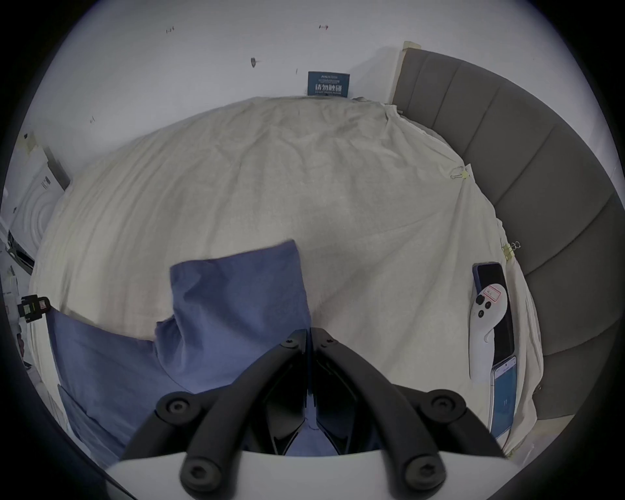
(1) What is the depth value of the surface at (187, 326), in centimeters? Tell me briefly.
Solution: Looks like 16.8 cm.
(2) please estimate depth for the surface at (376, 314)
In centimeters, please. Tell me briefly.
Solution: Looks like 18.8 cm.
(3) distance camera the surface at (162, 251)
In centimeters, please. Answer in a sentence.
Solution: It's roughly 22.0 cm from the lens.
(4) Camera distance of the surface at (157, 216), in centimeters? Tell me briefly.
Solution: Depth: 25.0 cm.
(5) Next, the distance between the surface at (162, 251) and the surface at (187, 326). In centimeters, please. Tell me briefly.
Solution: About 13.1 cm.
